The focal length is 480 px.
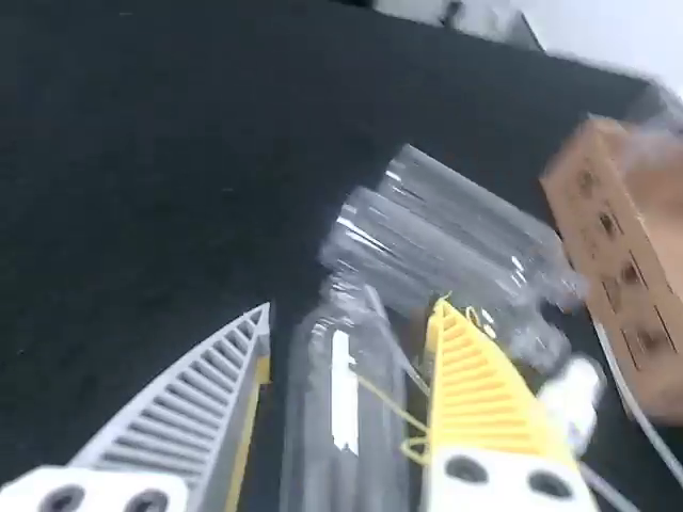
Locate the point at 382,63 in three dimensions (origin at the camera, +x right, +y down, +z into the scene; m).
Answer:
(0.042, -0.144, 0.377)

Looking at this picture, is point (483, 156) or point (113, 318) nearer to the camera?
point (113, 318)

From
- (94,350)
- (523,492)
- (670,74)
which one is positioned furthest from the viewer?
(670,74)

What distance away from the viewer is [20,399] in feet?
0.58

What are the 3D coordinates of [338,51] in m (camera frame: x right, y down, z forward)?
(0.008, -0.152, 0.373)

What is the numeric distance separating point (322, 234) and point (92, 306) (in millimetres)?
116

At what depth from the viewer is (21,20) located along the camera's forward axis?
1.002ft

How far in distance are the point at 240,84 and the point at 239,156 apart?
0.221 ft

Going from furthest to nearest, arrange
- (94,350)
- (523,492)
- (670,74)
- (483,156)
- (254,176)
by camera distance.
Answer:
(670,74), (483,156), (254,176), (94,350), (523,492)

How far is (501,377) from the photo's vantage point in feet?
0.33

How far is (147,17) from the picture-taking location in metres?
0.34

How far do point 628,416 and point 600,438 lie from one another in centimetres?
2.2

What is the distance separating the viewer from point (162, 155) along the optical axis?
0.27 meters

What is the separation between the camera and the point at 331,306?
0.750 ft

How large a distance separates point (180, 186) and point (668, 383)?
25.2 cm

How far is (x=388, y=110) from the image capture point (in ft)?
1.13

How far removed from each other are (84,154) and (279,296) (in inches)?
5.04

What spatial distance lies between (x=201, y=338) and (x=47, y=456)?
0.221ft

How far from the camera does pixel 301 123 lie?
31.2cm

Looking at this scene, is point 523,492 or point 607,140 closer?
point 523,492

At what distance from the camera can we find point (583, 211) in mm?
293

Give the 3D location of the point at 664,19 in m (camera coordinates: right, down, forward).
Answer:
(0.598, -0.409, 0.856)
